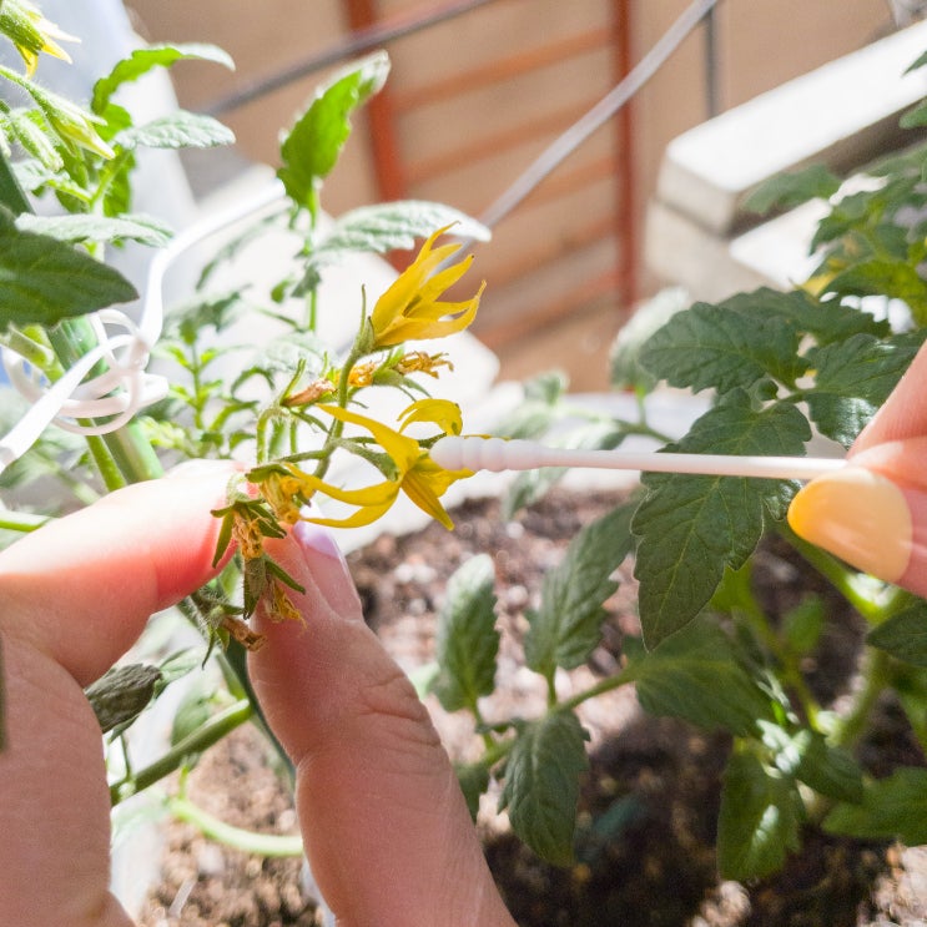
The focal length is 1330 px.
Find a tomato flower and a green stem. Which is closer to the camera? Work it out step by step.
Tomato flower: at (404, 464), depth ~ 18.0 cm
Green stem: at (184, 750), depth ~ 23.0 cm
Comparison: 18.0 < 23.0
Closer: tomato flower
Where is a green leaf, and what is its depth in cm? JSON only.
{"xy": [709, 512], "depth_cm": 19.4}
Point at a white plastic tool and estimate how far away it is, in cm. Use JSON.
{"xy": [621, 459], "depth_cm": 17.9}
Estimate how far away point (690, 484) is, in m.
0.197
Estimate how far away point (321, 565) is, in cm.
22.3
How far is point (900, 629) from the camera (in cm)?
20.8
